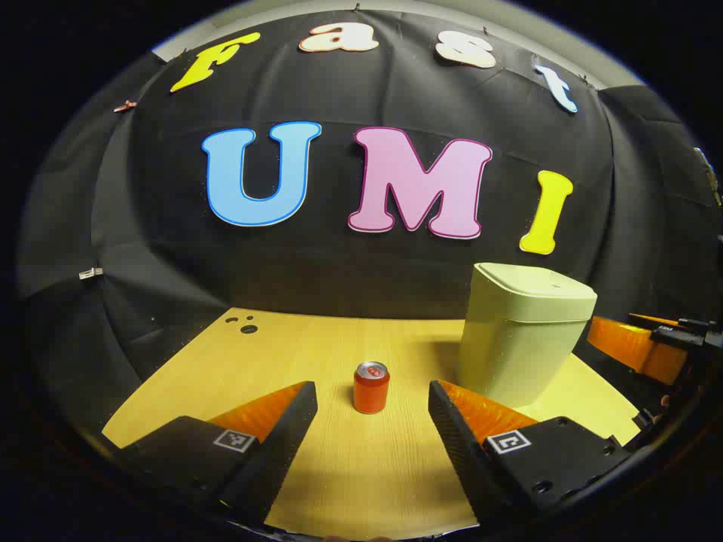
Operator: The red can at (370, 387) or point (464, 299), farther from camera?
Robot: point (464, 299)
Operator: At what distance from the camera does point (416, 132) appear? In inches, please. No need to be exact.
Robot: about 19 inches
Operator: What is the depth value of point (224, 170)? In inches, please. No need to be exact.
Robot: about 20 inches
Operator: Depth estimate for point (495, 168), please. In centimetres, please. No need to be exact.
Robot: about 50 centimetres
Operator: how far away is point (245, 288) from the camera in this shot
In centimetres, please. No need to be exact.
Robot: about 69 centimetres
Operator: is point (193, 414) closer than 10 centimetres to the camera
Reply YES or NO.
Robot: NO
